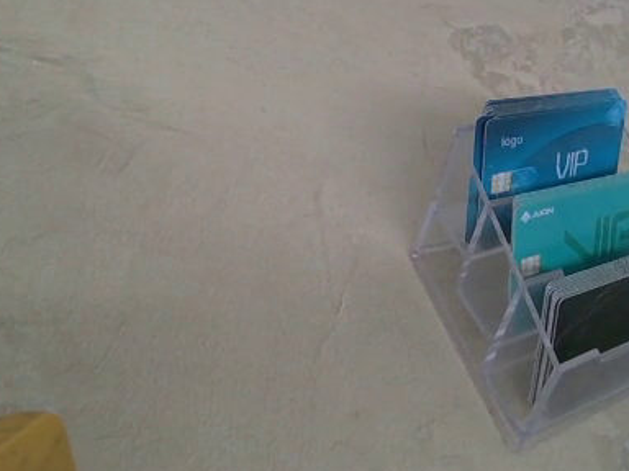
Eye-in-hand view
Say how far the tool tip is from the blue card located at [572, 228]. Measure in inches. Reply in plain English.

From the end effector fingertips to the blue card located at [572, 228] it is 7.7 in.

does the gripper need to shift left to line up with the card holder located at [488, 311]
Reply YES or NO.

NO

Give me the range from the camera to the card holder. Measure in inches. Reply in plain English.

The distance between the lens and the card holder is 10.4 in.

